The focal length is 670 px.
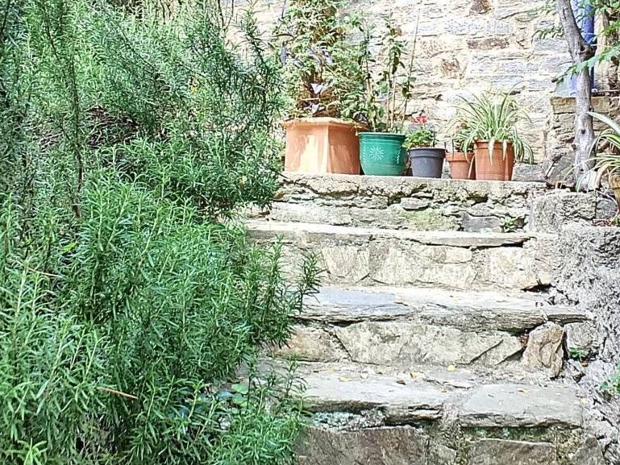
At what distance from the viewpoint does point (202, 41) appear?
196cm

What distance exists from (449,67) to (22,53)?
356cm

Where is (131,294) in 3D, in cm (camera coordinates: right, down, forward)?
(-29, 9, 112)

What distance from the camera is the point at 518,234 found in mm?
2976

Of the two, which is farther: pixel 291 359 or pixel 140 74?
pixel 140 74

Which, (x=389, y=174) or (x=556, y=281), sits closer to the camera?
(x=556, y=281)

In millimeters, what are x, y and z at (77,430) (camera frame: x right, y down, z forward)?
(-334, 280, 1016)

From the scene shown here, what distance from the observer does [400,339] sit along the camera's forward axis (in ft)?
7.34

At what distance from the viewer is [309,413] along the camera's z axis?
1398 mm

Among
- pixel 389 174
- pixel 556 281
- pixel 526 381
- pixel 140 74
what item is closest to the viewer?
pixel 140 74

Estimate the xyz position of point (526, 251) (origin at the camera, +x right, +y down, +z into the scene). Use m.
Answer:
(0.91, 0.07, 2.80)

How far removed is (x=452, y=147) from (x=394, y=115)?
51 centimetres

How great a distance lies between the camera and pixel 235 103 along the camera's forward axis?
201cm

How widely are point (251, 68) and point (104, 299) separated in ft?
3.85

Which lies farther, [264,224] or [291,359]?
[264,224]

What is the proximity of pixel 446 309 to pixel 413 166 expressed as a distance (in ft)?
6.10

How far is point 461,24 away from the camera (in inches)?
170

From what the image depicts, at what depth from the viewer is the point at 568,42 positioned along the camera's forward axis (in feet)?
11.1

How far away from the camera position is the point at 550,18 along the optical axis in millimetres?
3947

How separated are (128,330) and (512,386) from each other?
135 cm

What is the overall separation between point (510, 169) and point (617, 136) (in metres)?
1.38

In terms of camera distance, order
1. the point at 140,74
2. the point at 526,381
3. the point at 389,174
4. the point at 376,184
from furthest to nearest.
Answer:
1. the point at 389,174
2. the point at 376,184
3. the point at 526,381
4. the point at 140,74

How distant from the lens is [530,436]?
178 centimetres
